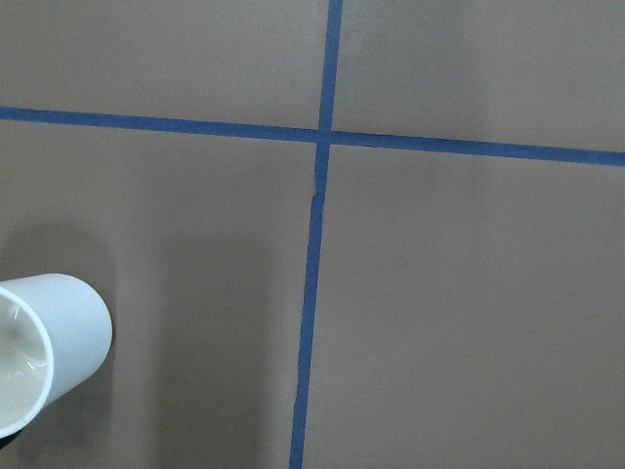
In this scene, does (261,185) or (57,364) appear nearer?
(57,364)

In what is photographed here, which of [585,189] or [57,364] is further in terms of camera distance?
[585,189]

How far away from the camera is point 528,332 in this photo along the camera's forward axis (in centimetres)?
33.9

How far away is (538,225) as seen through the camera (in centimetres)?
33.7

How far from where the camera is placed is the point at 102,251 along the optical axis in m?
0.354

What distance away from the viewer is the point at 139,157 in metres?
0.350

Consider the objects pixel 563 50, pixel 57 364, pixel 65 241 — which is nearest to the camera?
pixel 57 364

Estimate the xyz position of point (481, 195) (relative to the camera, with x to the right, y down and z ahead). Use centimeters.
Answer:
(12.6, -2.8, 33.8)

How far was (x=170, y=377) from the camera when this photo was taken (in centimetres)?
35.4

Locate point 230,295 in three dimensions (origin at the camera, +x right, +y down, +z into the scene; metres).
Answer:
(-0.064, 0.048, 0.350)

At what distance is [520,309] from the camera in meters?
0.339

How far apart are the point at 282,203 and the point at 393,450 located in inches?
8.17

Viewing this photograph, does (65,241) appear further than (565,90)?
Yes

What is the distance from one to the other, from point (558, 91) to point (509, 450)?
27.2cm

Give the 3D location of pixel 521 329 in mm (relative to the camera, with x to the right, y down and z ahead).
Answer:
(157, 73, 339)

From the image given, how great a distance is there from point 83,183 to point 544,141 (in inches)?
13.90

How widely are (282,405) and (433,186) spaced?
0.671ft

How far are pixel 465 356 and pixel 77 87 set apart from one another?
363mm

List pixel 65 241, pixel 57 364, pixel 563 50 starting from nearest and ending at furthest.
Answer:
pixel 57 364 → pixel 563 50 → pixel 65 241

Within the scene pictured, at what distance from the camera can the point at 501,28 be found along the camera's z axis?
13.16 inches

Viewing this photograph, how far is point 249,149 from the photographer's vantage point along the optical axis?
1.136 ft

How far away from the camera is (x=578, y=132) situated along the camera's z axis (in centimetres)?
33.4

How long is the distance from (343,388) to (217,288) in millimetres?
124
